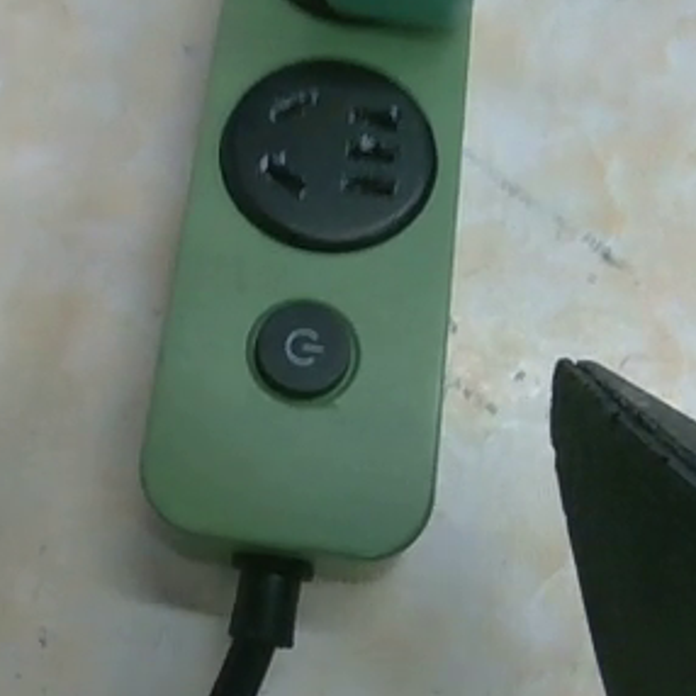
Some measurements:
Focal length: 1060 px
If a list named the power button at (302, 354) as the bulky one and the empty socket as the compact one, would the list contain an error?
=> yes
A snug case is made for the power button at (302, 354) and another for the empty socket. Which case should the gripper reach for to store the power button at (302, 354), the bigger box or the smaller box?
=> the smaller box
